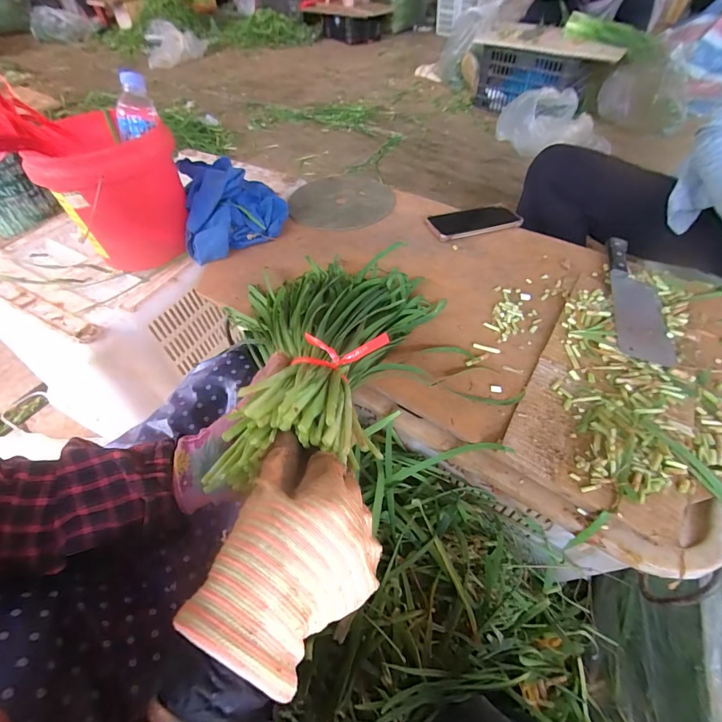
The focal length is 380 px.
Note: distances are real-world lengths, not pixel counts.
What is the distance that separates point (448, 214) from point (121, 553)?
0.682 meters

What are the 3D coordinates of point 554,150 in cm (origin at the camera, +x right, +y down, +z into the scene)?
(37.1, -40.4, 72.3)

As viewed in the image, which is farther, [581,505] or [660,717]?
[660,717]

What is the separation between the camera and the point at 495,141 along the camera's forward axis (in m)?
1.841

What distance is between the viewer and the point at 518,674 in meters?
0.495

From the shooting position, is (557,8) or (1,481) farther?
(557,8)

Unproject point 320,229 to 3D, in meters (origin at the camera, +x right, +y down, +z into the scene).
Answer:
(-0.075, -0.246, 0.704)

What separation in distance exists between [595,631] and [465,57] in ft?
9.250

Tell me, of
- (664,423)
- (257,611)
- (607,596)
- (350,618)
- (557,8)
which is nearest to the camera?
(257,611)

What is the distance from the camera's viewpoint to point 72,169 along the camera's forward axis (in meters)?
0.519

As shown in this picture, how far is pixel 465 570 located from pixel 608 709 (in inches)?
11.54

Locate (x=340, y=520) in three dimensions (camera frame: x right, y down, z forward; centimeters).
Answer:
(-1.2, 8.9, 21.0)

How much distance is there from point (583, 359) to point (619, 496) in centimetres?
17.7

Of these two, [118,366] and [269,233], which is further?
[269,233]

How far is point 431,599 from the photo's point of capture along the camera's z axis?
412 millimetres

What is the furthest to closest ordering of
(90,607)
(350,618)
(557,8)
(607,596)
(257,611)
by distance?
(557,8)
(607,596)
(350,618)
(90,607)
(257,611)

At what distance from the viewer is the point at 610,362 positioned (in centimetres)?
47.3

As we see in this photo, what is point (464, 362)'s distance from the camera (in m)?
0.482

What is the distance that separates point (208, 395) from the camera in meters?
0.398

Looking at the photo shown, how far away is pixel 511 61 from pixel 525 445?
2.336m

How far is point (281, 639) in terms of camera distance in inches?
7.65

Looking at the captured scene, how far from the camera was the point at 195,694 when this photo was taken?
0.569 feet

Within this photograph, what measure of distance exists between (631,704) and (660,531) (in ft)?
1.063
